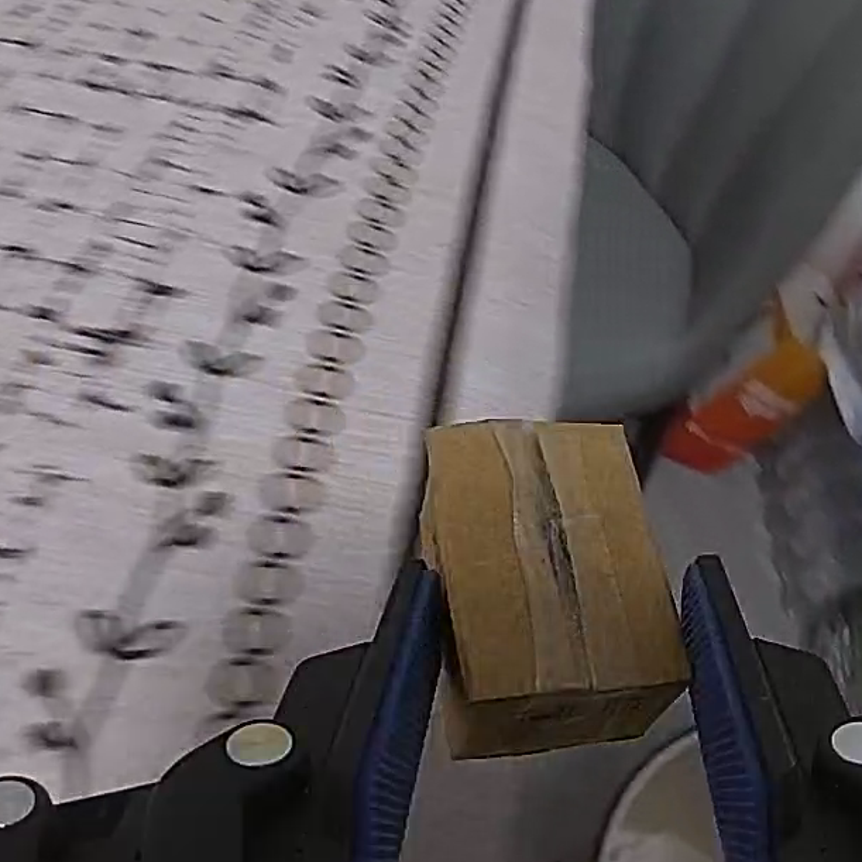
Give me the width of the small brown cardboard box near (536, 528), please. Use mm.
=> about 31mm
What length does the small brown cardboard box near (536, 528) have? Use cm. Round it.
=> about 5cm
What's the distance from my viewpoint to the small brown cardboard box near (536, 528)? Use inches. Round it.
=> about 5in
